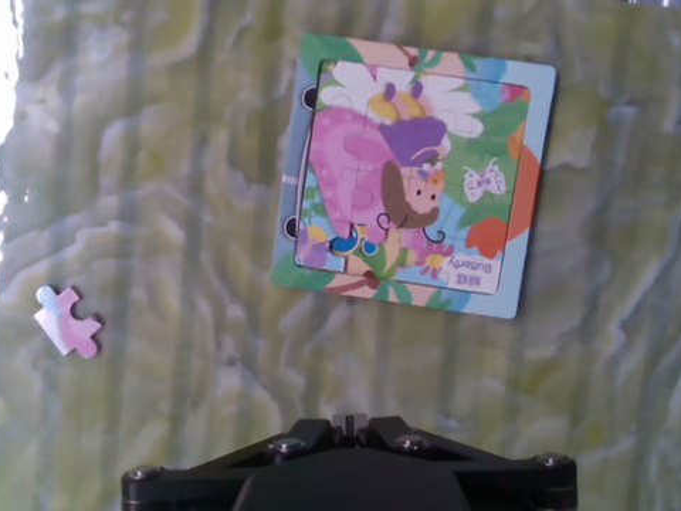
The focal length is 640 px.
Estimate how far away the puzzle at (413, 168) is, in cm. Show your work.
True size: about 14.6 cm
Opposite edges: (395, 300), (430, 51)
Size in pixels = sqrt((430 - 395)^2 + (300 - 51)^2) = 251 px
Depth = focal length * true size / size in pixels = 640 * 14.6 / 251 = 37.2 cm
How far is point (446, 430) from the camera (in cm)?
38.9
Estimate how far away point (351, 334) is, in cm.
38.6
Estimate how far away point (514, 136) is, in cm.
37.2
